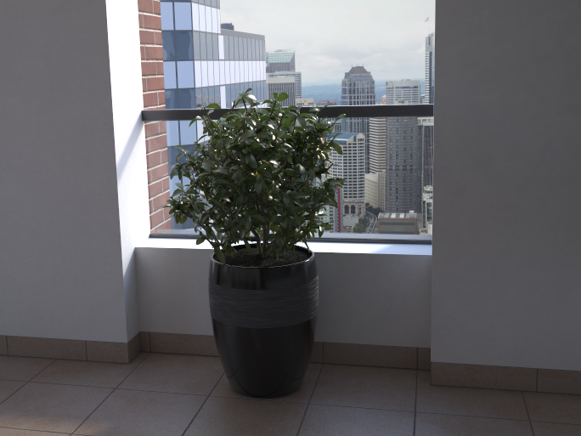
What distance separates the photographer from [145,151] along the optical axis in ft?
11.4

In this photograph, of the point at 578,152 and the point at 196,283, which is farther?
the point at 196,283

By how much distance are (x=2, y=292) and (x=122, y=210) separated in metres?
0.72

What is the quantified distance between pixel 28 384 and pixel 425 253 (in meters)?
1.75

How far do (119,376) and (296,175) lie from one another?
1.21 meters

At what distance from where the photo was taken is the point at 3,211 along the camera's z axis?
10.8 ft

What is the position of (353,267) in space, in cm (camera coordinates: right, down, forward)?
(26, 21, 320)

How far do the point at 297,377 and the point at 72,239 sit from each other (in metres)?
1.15

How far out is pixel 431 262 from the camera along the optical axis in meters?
3.14

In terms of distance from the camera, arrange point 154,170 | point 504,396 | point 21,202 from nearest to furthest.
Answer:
point 504,396
point 21,202
point 154,170

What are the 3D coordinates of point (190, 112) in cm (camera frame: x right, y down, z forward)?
(-45, -48, 337)

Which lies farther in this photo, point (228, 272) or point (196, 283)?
point (196, 283)

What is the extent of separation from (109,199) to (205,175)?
741 mm

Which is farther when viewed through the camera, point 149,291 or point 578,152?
point 149,291

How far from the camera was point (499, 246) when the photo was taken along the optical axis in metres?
2.93

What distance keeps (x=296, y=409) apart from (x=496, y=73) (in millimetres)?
1452

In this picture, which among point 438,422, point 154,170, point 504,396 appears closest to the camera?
point 438,422

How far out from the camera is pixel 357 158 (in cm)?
331

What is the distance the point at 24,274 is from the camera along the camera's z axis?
333 cm

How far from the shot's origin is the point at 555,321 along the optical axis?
9.67ft

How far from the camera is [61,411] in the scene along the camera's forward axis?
2859 mm

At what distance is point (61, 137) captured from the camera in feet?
10.4

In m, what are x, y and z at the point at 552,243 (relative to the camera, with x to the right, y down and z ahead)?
(0.98, 0.09, 2.89)
